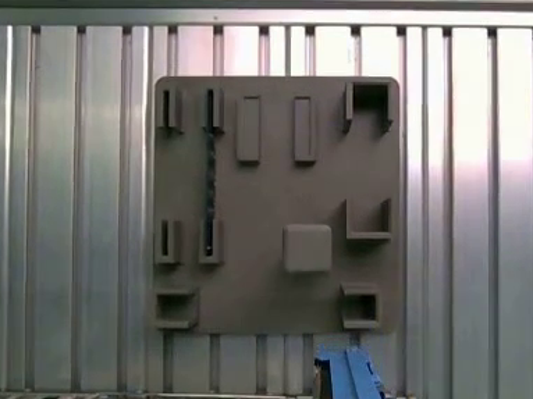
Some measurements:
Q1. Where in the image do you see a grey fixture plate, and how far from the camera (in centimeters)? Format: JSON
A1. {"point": [277, 202], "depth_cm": 46}

